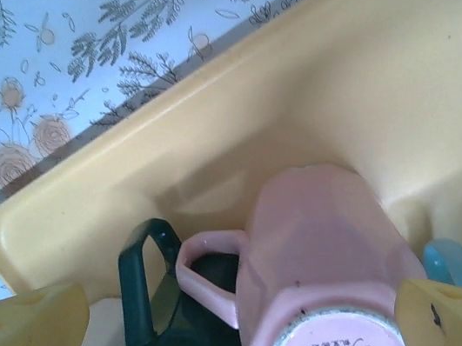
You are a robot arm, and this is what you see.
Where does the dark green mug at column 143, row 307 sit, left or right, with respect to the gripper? left
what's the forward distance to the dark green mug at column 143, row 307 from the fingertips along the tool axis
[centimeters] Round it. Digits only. 5
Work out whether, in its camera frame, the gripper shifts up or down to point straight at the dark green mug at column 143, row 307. down
